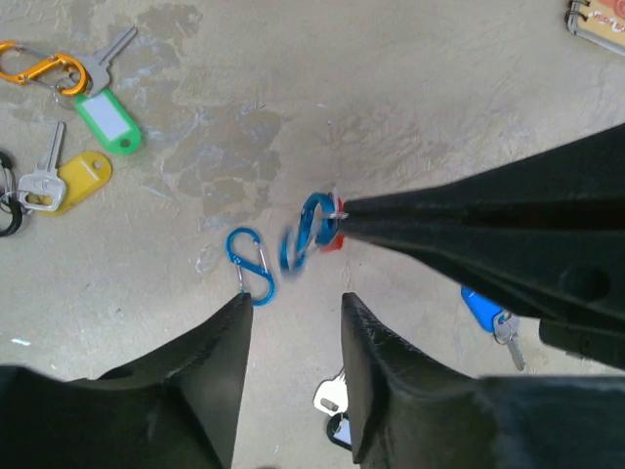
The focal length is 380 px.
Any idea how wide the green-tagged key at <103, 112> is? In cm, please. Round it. 2 centimetres
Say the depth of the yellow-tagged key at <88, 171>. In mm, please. 223 millimetres
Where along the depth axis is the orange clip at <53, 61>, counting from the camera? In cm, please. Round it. 22 centimetres
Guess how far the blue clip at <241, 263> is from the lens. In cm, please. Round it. 24 centimetres
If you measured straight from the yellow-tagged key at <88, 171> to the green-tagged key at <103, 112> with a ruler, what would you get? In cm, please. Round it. 4 centimetres
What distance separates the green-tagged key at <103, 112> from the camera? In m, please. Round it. 0.22 metres
